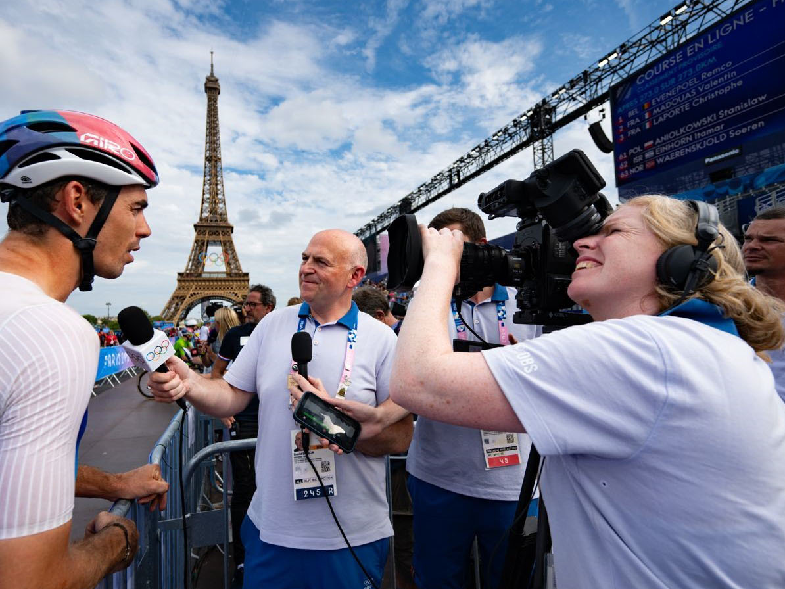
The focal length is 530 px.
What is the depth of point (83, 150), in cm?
101.6
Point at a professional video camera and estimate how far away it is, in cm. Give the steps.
Pixel: (534, 246)
Endpoints: (392, 288), (608, 204)
Apparent size = sqrt((608 - 392)**2 + (288 - 204)**2) = 232 px
Physical size ~ 52.9 cm
Distance from the camera = focal length * physical size / apparent size = 530 * 52.9 / 232 = 120.8 cm
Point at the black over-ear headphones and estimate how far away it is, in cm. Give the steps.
Pixel: (692, 258)
Endpoints: (676, 290), (713, 207)
Apparent size = sqrt((713 - 676)**2 + (290 - 207)**2) = 91 px
Physical size ~ 15.6 cm
Distance from the camera = focal length * physical size / apparent size = 530 * 15.6 / 91 = 90.9 cm
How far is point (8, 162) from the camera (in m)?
0.977
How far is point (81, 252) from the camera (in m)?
0.994
